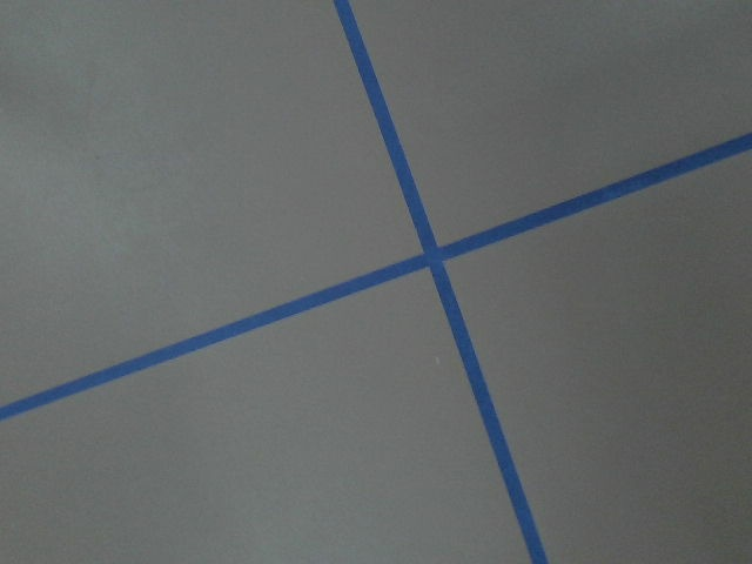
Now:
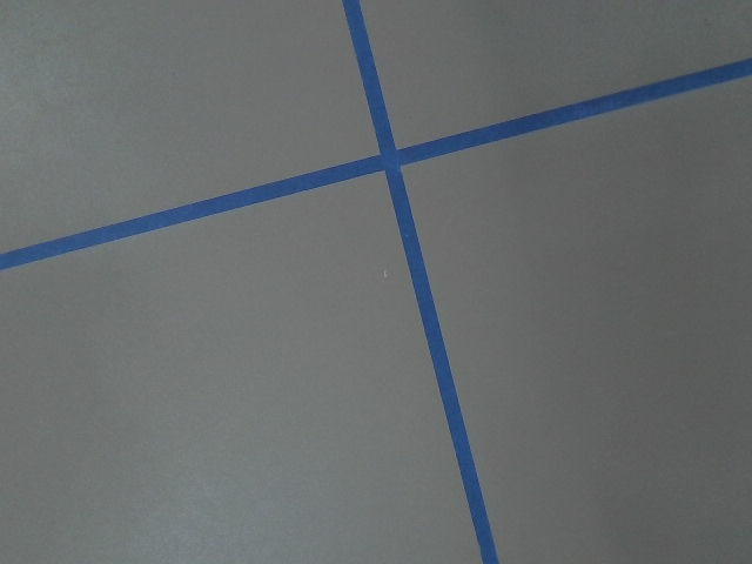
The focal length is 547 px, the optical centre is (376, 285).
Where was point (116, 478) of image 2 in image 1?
out of view
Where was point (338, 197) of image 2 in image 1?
[389, 295]
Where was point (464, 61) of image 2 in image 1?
[493, 161]
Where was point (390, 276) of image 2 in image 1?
[444, 364]
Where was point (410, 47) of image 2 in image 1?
[442, 155]
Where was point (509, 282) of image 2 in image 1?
[559, 361]
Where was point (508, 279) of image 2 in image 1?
[557, 357]
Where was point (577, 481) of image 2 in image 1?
out of view
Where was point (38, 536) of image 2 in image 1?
out of view
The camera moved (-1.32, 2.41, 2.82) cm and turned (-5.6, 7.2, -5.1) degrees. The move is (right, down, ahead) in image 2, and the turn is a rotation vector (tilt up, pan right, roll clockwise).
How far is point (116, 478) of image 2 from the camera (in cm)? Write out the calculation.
Same point in image 1: out of view, so can't triangulate
Depth: about 36.0 cm
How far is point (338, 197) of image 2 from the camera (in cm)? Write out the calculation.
Same point in image 1: (389, 295)
Lens distortion: small
Corrected for the turn = (389, 295) rotated by (5.6, -7.2, 5.1) degrees = (321, 239)
Disparity in y = 239 - 197 = 42 px
Pixels from centre = 239 - 285 = -46 px
Depth = (focal length * move down - pixels from centre * move ahead) / disparity = (547 * 2.41 - (-46) * 2.82) / 42 = (1318.27 - (-129.72)) / 42 = 1447.99 / 42 = 34.5 cm
